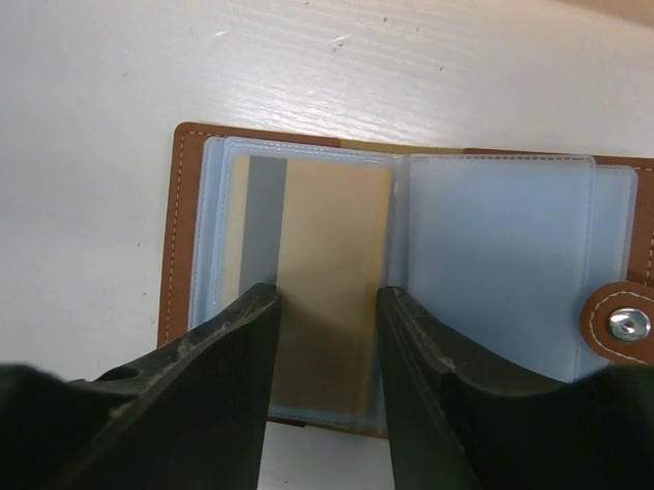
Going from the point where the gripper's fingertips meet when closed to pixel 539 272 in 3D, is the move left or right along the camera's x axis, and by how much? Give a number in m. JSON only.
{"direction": "right", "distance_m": 0.071}

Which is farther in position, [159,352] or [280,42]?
[280,42]

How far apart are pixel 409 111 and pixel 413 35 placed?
0.027 meters

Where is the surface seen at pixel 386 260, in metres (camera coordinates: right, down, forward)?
(0.021, 0.005, 0.152)

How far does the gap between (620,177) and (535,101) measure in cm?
3.8

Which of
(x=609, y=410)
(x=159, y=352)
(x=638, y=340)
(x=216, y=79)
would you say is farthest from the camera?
(x=216, y=79)

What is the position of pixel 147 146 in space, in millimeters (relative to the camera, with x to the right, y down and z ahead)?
(-67, -37, 165)

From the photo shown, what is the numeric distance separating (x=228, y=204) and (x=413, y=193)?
6.5 cm

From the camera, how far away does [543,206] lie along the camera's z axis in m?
0.146

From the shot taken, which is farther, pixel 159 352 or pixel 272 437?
pixel 272 437

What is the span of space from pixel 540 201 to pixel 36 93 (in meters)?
0.190

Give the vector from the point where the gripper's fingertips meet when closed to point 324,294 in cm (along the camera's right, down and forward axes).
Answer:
(-0.1, 0.0, 0.5)

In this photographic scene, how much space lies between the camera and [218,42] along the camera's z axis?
0.160m

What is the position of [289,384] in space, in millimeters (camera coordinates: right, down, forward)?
(-13, 50, 157)

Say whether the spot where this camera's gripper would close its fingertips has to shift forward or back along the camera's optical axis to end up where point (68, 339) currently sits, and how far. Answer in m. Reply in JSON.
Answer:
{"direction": "forward", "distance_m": 0.024}

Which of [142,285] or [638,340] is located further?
[142,285]

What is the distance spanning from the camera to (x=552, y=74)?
14.8cm

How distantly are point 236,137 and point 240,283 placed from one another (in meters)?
0.053

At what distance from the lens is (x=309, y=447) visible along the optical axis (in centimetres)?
16.5

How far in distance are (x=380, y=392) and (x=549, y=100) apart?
0.383 ft

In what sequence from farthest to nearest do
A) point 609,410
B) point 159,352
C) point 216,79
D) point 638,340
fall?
point 216,79 > point 638,340 > point 159,352 > point 609,410

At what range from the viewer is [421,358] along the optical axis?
0.276 ft

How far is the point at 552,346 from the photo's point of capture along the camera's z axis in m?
0.149

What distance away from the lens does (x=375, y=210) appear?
0.494 feet

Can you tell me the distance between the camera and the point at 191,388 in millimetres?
64

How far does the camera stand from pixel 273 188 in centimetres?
15.5

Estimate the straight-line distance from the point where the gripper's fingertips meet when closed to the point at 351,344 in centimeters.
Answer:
2.0
